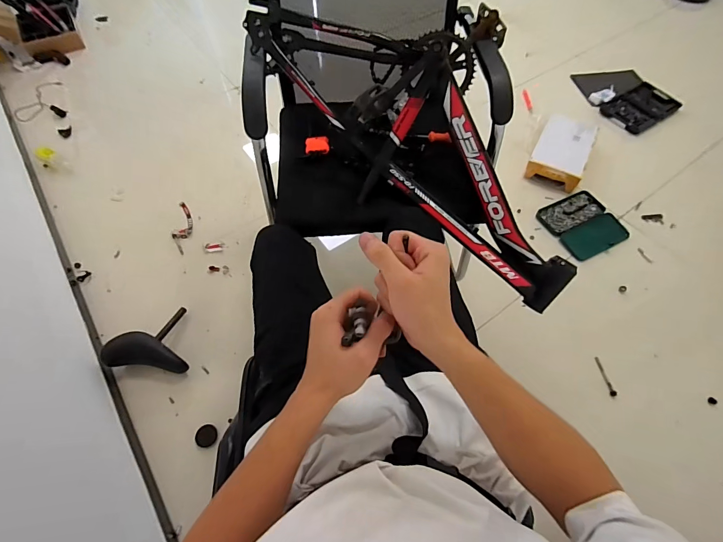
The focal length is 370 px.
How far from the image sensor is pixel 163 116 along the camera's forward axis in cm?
161.8

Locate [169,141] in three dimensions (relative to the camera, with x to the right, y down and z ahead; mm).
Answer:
(-785, -529, 1512)

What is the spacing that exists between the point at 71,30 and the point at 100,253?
147.0 centimetres

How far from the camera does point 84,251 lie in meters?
1.273

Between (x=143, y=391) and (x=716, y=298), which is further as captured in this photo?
(x=716, y=298)

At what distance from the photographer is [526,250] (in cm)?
76.7

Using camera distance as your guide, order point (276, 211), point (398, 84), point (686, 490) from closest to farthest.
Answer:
point (398, 84) → point (276, 211) → point (686, 490)

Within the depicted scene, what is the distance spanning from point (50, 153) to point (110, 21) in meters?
1.040

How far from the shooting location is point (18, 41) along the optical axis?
1.842 m

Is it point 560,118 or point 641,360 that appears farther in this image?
point 560,118

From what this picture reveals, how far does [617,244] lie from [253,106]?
1.278 meters

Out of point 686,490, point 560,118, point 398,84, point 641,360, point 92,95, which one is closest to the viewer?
point 398,84

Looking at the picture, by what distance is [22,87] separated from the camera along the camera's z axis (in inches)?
66.95

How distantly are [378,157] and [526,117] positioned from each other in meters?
1.210

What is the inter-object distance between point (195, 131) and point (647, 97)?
1946 millimetres

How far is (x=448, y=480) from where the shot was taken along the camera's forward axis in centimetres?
35.5

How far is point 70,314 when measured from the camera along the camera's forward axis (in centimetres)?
103.0

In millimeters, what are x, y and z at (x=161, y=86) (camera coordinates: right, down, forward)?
(-946, -872, 1749)

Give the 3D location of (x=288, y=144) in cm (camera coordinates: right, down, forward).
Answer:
(-17.6, -30.7, 89.6)

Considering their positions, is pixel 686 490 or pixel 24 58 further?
pixel 24 58

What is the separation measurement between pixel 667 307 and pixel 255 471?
134.9 cm

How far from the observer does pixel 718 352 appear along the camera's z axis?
42.46 inches

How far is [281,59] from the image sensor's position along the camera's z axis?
0.748 meters
